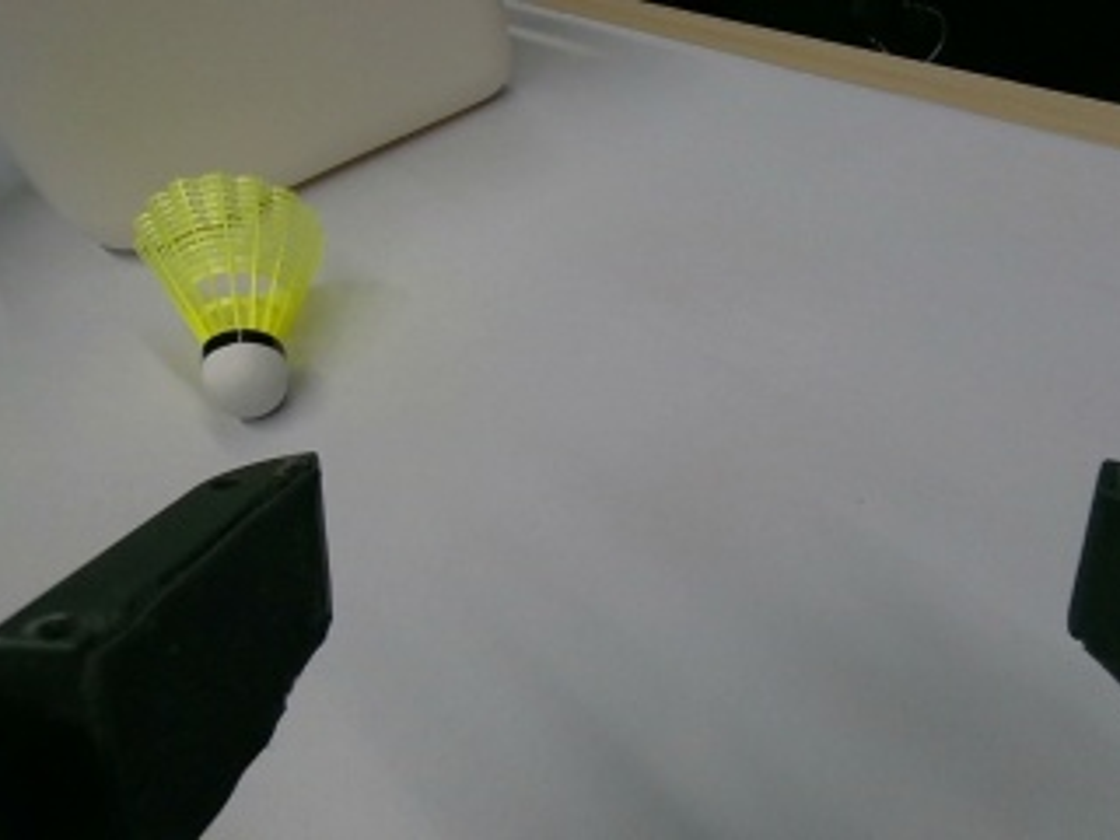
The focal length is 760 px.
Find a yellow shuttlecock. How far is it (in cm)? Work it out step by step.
Position in the image: (229, 236)
Edge pixels: (182, 316), (320, 247)
Size in the image = √((320 - 182)² + (316 - 247)²) = 154 px
Physical size ≈ 5.6 cm
Depth = focal length × physical size / size in the image = 760 × 5.6 / 154 = 27.6 cm
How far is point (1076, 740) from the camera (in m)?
0.161
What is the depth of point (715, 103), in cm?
40.9
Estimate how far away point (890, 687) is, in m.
0.173
